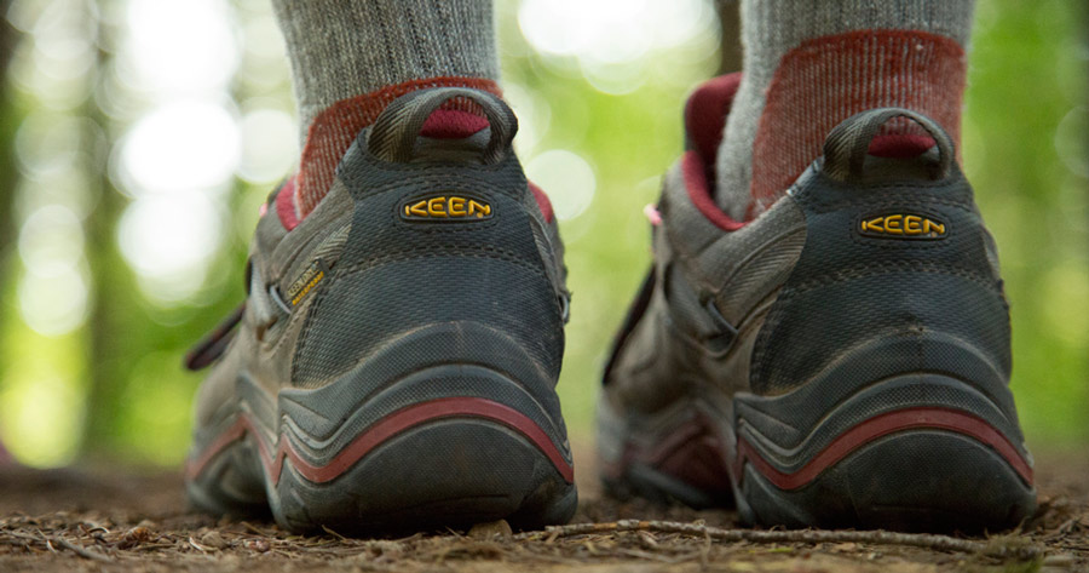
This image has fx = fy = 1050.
Kindly provide the distance between the heel pull loop @ (418, 112) and pixel (932, 483). Round it.
=> 16 cm
Measure how far the rubber outsole @ (839, 465) and the gray hiking shoe @ (823, 347) are from each other. Round it.
=> 3 cm
Estimate the distance between the camera and the twig on ground @ (793, 538). Round it.
=> 25 cm
In this picture, how far from the camera is the rubber outsole @ (839, 465)? Round it.
=> 28 cm
how far is the twig on ground @ (793, 538) from pixel (673, 454) in real life
Round it.
=> 13 cm
